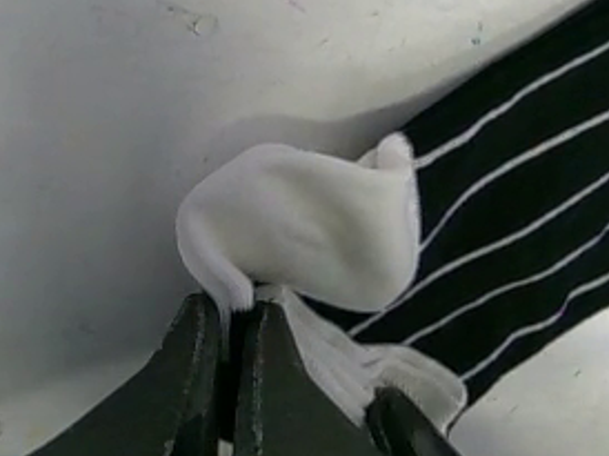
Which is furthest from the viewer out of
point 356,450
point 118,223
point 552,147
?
point 552,147

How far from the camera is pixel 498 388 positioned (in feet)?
0.725

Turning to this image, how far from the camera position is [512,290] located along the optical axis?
0.183 metres

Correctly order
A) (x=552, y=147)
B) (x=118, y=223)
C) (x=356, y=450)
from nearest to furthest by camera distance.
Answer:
1. (x=356, y=450)
2. (x=118, y=223)
3. (x=552, y=147)

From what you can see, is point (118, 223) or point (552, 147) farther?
point (552, 147)

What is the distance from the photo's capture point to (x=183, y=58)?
0.128m

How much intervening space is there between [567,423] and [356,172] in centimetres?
14.1

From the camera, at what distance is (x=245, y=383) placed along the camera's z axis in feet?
0.342

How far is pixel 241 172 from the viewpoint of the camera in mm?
140

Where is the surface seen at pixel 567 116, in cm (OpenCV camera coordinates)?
(5.0, -2.1, 16.6)

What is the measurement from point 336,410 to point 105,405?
0.025m

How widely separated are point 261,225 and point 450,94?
0.042 meters

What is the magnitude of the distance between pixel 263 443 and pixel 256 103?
0.067 metres

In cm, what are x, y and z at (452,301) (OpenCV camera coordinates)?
(3.0, 1.5, 17.6)

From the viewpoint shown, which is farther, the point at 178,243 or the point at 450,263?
the point at 450,263

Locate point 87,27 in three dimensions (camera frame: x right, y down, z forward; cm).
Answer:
(-3.0, -2.7, 11.8)

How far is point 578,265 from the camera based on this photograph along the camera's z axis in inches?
7.47

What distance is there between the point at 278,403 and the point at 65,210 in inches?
2.15

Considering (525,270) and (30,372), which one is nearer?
(30,372)

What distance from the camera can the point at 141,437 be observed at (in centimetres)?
8.6

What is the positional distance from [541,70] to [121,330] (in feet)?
0.290

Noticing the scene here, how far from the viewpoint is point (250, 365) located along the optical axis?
0.110 metres

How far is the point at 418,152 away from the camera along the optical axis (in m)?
0.154
